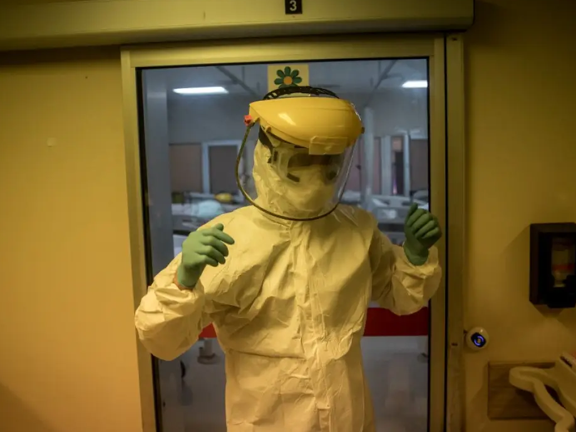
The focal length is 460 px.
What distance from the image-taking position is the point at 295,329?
3.76 feet

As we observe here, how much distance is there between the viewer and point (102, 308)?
164cm

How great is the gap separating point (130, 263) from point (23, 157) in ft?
1.68

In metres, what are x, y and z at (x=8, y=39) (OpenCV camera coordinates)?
(-0.85, -0.54, 1.46)

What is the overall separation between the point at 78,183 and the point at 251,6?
2.71ft

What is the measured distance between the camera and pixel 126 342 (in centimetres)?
164

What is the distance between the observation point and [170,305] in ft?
3.44

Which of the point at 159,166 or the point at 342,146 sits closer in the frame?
the point at 342,146

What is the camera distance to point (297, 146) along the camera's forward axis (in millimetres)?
1068

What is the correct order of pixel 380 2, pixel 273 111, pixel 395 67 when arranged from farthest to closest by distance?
pixel 395 67 > pixel 380 2 > pixel 273 111

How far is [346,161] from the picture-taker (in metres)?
1.21

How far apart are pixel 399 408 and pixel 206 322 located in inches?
37.9

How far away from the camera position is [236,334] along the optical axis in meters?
1.22

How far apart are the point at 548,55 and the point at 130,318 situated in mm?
1609

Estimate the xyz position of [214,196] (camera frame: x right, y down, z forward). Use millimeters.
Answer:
(-270, -71, 1731)

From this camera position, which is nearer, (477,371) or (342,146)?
(342,146)

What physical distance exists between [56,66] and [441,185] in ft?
4.32

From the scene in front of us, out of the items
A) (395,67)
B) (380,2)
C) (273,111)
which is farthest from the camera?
(395,67)

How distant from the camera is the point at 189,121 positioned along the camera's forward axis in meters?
1.72

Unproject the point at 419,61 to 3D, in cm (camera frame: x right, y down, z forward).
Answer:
(43, -50, 149)

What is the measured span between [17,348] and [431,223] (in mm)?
1495

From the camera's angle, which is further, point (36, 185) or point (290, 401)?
point (36, 185)

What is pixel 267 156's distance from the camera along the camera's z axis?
115cm
